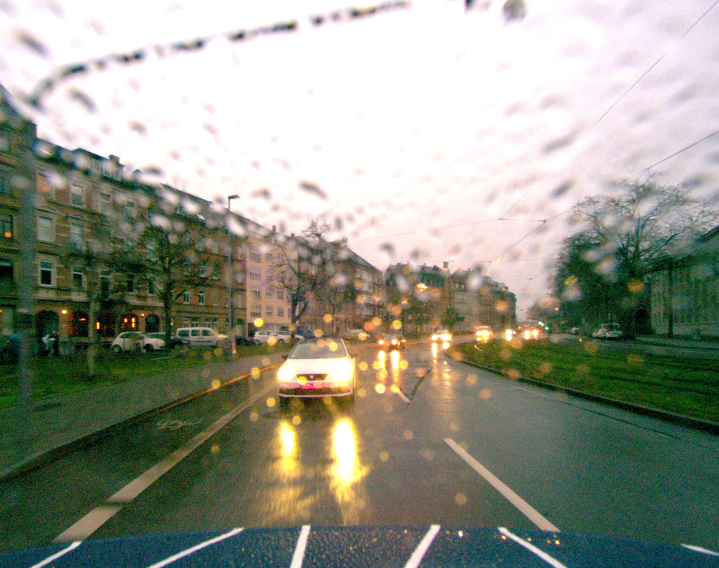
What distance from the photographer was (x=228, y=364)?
681 inches

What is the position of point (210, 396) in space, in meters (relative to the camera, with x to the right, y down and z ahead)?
(-4.36, 3.22, 10.27)

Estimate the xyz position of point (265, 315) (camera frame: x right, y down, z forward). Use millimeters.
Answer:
(-14370, 4640, 55576)

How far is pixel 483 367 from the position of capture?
50.5 ft

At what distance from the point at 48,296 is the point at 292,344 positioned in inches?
819

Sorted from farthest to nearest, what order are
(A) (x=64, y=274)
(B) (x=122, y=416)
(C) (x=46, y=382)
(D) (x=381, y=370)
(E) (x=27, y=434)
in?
1. (A) (x=64, y=274)
2. (D) (x=381, y=370)
3. (C) (x=46, y=382)
4. (B) (x=122, y=416)
5. (E) (x=27, y=434)

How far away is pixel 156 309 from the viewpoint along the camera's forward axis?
38.2 meters

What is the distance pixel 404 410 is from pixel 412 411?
0.29 meters

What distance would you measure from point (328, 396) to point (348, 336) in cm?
4682

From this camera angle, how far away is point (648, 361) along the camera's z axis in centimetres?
1778

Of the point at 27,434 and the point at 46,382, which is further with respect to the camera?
the point at 46,382

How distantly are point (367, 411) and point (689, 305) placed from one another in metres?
69.3

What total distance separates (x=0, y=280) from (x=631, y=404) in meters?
41.0

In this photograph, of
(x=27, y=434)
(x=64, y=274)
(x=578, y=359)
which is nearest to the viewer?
(x=27, y=434)

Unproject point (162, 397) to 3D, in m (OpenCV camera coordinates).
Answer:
(-5.16, 2.92, 9.06)

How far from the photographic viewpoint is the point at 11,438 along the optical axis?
447 cm

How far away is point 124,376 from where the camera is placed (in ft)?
41.0

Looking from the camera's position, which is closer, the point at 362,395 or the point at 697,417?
the point at 697,417

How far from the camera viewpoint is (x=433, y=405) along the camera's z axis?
8.51 m

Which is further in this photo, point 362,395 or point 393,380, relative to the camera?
point 393,380

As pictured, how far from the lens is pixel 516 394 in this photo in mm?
9777

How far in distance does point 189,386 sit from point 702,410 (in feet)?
39.6

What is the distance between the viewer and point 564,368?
15.3 m
